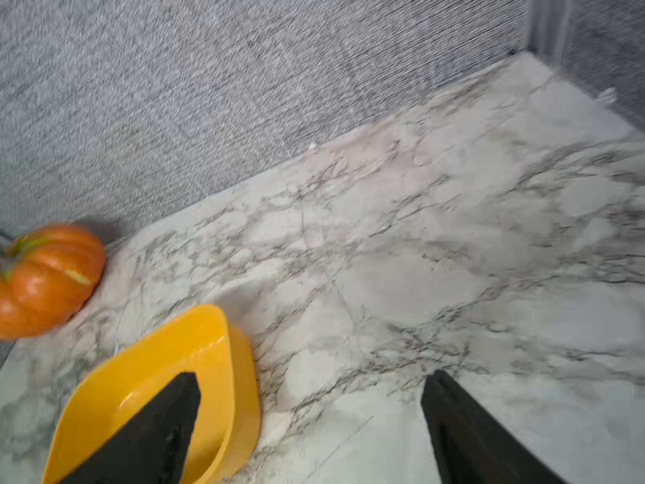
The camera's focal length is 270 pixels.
the surface at [61, 291] or the surface at [480, 90] nearer to camera The surface at [480, 90].
Quick one: depth of the surface at [44, 373]? 486mm.
How far into the scene is the surface at [169, 325], counting from the camera? 317mm.
